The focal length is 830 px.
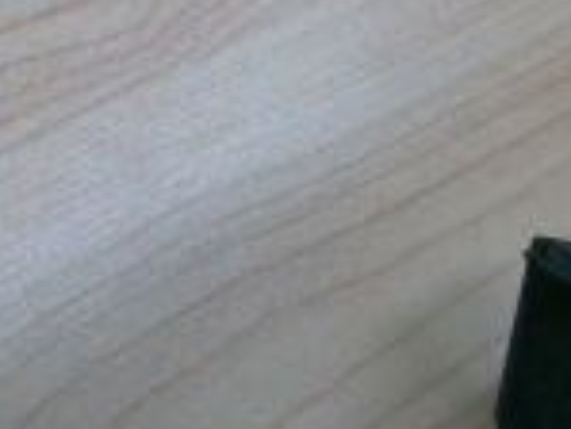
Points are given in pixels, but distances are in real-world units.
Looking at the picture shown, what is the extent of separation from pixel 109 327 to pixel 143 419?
0.012 m

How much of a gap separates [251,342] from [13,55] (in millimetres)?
55

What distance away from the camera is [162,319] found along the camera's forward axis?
103 millimetres

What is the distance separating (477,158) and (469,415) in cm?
3.8

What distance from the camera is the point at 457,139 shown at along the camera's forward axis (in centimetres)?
12.6

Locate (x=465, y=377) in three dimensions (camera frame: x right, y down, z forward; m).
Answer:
(0.021, 0.020, 0.107)

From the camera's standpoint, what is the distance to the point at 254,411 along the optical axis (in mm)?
99

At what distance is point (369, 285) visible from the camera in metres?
0.111

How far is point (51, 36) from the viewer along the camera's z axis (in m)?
0.121

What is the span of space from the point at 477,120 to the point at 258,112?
3.1cm

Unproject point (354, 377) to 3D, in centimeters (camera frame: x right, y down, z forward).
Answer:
(0.8, 2.0, 10.4)

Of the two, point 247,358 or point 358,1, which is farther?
point 358,1

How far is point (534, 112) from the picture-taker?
0.429ft

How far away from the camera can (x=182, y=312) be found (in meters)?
0.104

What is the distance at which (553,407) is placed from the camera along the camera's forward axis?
0.293ft

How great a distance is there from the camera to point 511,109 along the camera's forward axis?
5.13 inches

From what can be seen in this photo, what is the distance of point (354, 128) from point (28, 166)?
4.6 centimetres

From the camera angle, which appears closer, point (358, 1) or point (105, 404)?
point (105, 404)

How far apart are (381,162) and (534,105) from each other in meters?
0.026

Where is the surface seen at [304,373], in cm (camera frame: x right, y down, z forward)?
(0.2, 2.0, 10.3)
